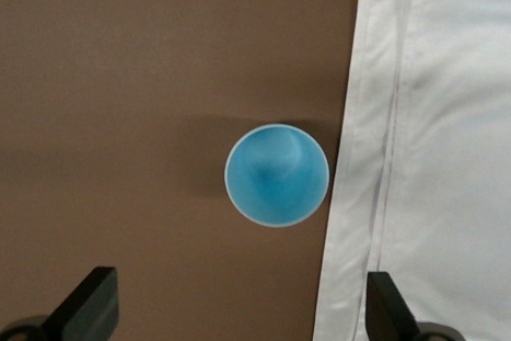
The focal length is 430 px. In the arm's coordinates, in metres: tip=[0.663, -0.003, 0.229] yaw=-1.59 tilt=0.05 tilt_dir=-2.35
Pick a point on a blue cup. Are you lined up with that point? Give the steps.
Blue cup: pixel (277, 169)
Going straight down, the gripper lands at: (250, 167)
Offset right in the image ≈ 0.025 m
Offset up in the image ≈ -0.003 m
Image right, in the arm's axes = (cos(yaw), sin(yaw)) = (cos(-1.59), sin(-1.59)) = (-0.019, -1.000)
Image up, in the arm's axes = (-sin(yaw), cos(yaw)) = (1.000, -0.019)
Move = offset right * image right + offset up * image up = 0.025 * (-0.019, -1.000) + (-0.003) * (1.000, -0.019) = (-0.003, -0.025) m
Goal = tip + move = (0.663, -0.003) + (-0.003, -0.025) = (0.660, -0.028) m
Length of the move = sqrt((-0.003)^2 + (-0.025)^2) = 0.025 m
Lined up (within 0.02 m)? 0.025 >= 0.02, so no
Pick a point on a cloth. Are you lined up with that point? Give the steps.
Cloth: pixel (476, 174)
Going straight down, the gripper lands at: (250, 167)
Offset right in the image ≈ 0.215 m
Offset up in the image ≈ -0.012 m
Image right, in the arm's axes = (cos(yaw), sin(yaw)) = (cos(-1.59), sin(-1.59)) = (-0.019, -1.000)
Image up, in the arm's axes = (-sin(yaw), cos(yaw)) = (1.000, -0.019)
Move = offset right * image right + offset up * image up = 0.215 * (-0.019, -1.000) + (-0.012) * (1.000, -0.019) = (-0.016, -0.215) m
Goal = tip + move = (0.663, -0.003) + (-0.016, -0.215) = (0.647, -0.218) m
Length of the move = sqrt((-0.016)^2 + (-0.215)^2) = 0.216 m
Lined up (within 0.02 m)? 0.216 >= 0.02, so no
